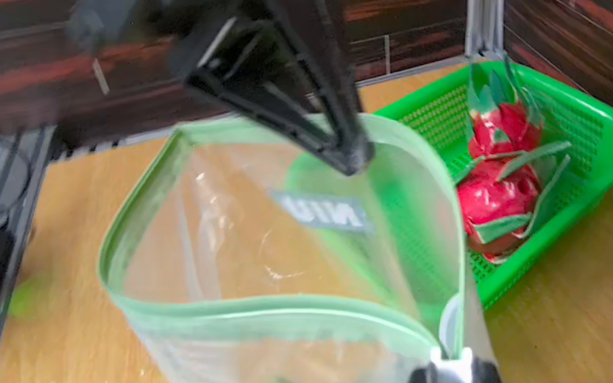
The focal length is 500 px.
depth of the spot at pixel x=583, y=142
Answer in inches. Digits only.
22.3
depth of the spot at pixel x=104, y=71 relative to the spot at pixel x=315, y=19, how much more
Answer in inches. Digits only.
25.6
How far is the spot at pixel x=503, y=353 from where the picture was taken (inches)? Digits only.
18.4
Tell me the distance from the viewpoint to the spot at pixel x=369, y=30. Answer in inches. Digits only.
34.4
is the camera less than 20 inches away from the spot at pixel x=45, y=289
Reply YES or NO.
NO
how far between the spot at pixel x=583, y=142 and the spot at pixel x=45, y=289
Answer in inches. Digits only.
25.2
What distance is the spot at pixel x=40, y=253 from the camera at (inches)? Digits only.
27.2
